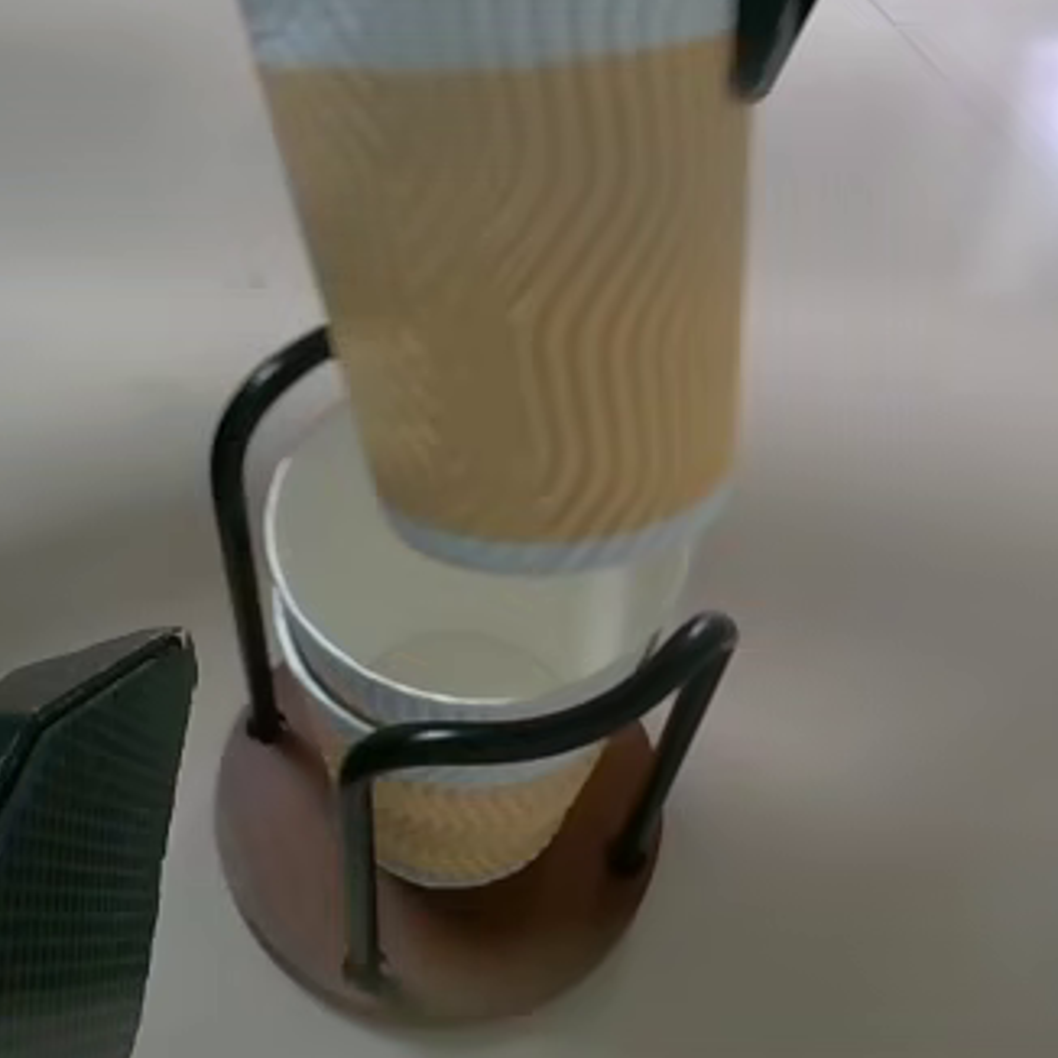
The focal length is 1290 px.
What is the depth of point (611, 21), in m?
0.14
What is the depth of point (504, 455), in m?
0.18
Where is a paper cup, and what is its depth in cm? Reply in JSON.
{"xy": [491, 47], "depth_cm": 14.2}
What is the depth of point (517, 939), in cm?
29.1
